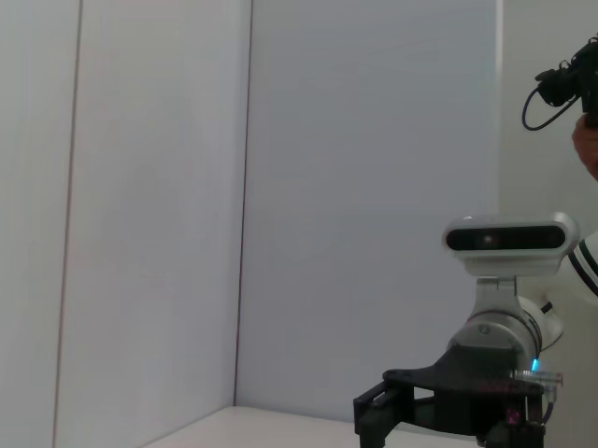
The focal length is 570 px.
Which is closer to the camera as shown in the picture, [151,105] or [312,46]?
[151,105]

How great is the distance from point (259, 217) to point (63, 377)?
39.7cm

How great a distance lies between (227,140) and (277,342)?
1.036 ft

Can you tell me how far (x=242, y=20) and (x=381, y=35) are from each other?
224 mm

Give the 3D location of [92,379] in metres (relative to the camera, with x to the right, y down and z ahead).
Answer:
(-0.211, 0.162, 0.607)

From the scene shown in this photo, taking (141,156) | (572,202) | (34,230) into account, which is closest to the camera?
(34,230)

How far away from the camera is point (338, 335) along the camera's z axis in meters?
0.831

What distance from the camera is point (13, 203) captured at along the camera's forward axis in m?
0.498

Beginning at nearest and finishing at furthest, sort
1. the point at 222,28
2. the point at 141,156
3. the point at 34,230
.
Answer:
the point at 34,230 → the point at 141,156 → the point at 222,28

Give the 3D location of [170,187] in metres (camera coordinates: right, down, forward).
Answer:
(-0.155, -0.050, 0.721)

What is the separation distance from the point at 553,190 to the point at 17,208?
1183 millimetres

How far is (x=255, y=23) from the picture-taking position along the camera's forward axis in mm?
901

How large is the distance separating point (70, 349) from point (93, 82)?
0.891ft

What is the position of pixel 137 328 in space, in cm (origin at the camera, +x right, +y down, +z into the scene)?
(-18.2, 12.0, 67.2)

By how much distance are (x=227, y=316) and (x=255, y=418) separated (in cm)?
15.5

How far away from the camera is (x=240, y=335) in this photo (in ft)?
2.921

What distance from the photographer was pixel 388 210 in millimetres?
810

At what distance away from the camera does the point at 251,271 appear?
88.6cm

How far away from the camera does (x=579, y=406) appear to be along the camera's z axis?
49.52 inches

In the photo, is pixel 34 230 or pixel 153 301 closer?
pixel 34 230

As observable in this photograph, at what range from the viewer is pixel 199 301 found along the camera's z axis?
31.44 inches

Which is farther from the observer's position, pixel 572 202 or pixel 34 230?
pixel 572 202

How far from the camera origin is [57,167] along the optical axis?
0.544 metres
